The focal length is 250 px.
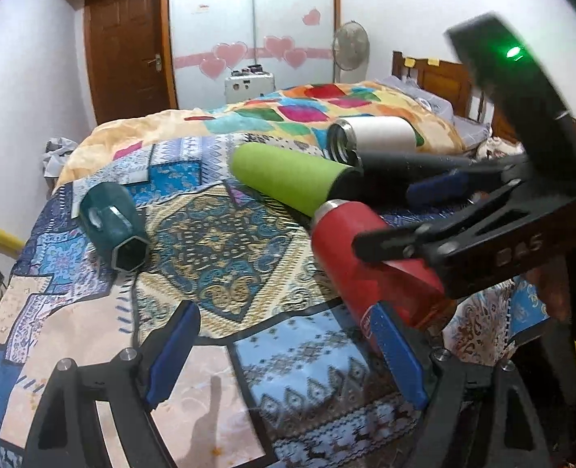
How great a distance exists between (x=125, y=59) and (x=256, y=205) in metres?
2.746

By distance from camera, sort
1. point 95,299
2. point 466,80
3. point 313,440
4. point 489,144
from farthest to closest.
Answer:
point 466,80
point 489,144
point 95,299
point 313,440

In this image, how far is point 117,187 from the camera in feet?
0.758

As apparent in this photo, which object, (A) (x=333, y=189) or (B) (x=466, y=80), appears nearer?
(A) (x=333, y=189)

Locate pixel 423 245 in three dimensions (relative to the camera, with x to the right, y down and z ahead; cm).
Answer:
(5.8, 0.5, 9.6)

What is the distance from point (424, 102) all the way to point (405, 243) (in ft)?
4.421

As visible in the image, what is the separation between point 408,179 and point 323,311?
186 mm

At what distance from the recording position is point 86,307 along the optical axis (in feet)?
0.553

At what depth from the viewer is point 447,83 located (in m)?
1.069

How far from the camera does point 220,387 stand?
0.128 metres

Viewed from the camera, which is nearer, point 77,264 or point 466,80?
point 77,264

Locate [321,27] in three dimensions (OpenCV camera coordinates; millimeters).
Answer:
(312, -1909, 1707)

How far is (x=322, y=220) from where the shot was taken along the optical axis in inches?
7.25

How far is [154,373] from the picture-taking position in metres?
0.063

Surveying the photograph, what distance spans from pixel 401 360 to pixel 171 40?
228.3cm

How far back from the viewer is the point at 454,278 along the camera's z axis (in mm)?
82

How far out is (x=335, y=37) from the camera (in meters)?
1.370
